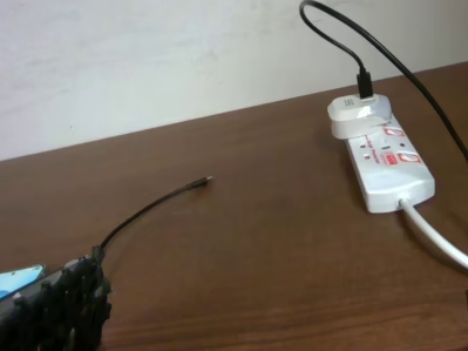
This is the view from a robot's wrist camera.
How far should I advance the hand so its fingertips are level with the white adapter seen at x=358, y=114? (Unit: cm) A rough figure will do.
Still 32cm.
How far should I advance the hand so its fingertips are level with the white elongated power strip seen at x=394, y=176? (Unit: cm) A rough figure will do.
Still 24cm.
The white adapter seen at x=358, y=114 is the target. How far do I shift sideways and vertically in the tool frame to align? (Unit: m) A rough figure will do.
Move 0.07m right and 0.08m down.
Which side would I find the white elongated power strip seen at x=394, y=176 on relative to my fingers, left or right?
Pretty sure it's right.
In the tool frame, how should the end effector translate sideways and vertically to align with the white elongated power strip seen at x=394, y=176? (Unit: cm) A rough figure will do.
Shift 9cm right and 11cm down.
